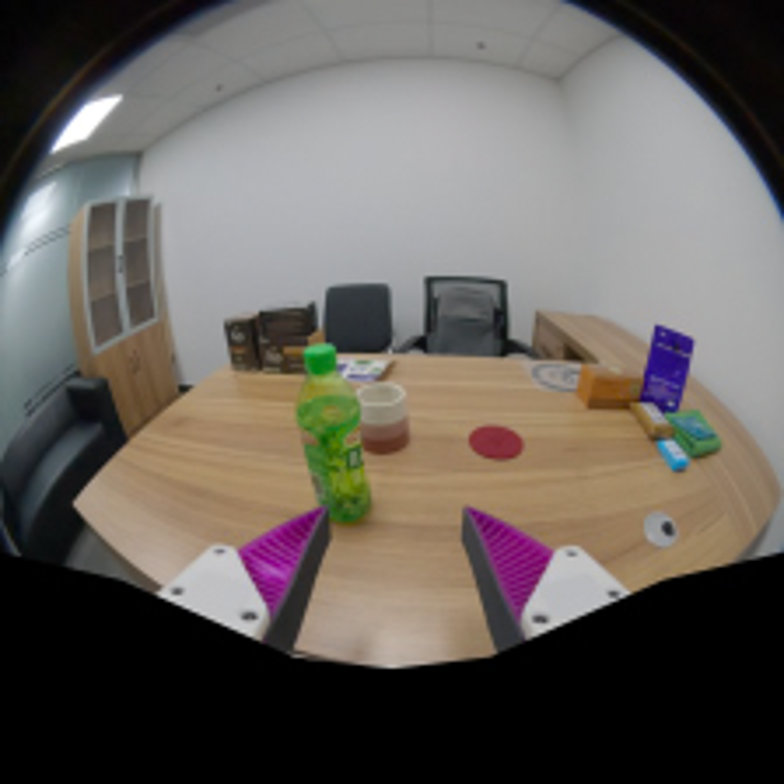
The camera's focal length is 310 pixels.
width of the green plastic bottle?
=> 54 millimeters
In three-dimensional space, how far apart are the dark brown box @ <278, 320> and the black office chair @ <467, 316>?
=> 908 millimeters
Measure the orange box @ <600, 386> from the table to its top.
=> 76 millimeters
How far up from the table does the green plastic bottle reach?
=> 192 millimeters
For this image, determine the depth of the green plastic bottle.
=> 272 millimeters
